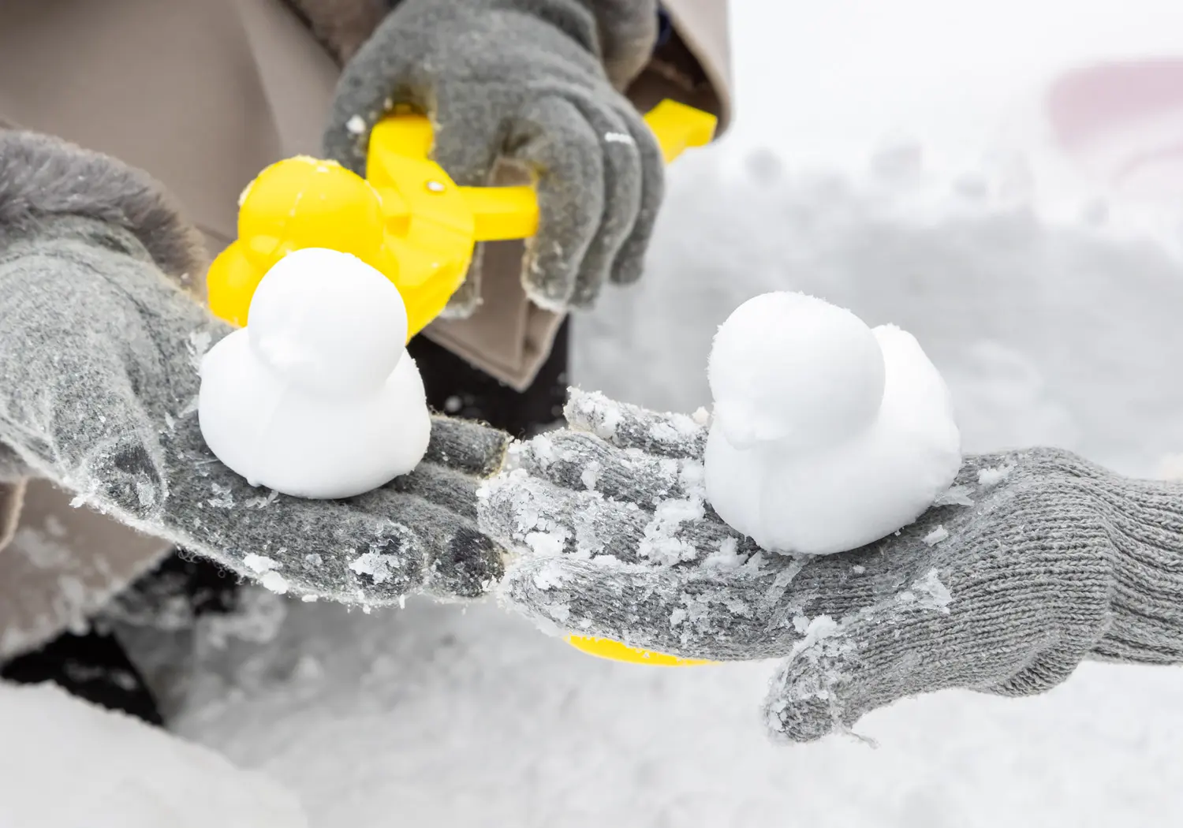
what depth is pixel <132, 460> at Around 41.7 cm.
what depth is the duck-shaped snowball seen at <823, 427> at Around 41.7 cm.
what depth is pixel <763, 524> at Around 43.3 cm.
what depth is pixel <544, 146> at Around 60.0 cm.
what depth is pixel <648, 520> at Around 45.0 cm.
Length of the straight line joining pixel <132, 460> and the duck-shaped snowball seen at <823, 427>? Around 19.8 cm.
